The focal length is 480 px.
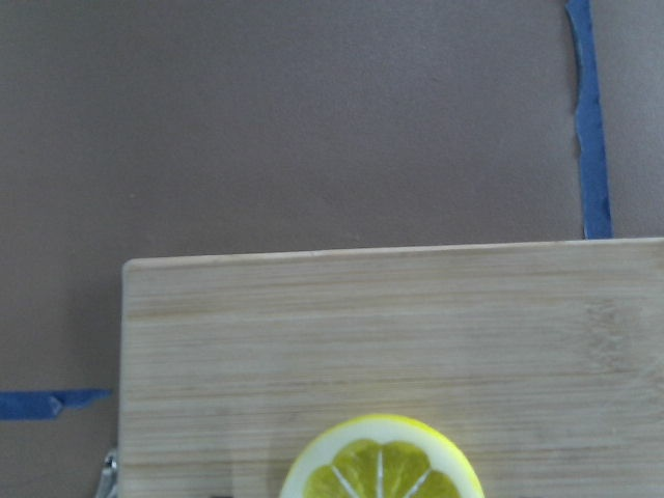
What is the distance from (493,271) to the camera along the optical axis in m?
0.157

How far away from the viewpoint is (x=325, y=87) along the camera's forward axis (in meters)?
0.184

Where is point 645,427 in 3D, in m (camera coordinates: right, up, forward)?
(0.098, -0.057, 0.149)

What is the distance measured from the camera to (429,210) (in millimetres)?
177

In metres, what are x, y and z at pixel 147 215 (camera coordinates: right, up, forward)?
(-0.069, 0.012, 0.179)

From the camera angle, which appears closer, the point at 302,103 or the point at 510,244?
the point at 510,244

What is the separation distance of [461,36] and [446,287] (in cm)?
9.9

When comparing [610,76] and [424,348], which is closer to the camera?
[424,348]

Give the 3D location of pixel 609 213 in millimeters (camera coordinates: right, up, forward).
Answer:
(101, 12, 175)

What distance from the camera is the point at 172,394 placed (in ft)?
0.505

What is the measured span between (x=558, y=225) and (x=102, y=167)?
17.2 centimetres

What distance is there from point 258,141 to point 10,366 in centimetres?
12.2

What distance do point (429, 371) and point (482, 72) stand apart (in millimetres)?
114

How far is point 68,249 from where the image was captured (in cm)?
17.9

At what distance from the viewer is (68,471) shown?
0.552 ft

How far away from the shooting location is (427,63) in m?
0.184

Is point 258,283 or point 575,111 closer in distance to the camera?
point 258,283

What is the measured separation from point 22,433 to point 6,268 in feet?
0.197

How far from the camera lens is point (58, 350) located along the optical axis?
174mm

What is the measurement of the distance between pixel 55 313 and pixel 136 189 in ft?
0.178

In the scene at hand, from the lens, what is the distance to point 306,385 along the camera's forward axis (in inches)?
6.02
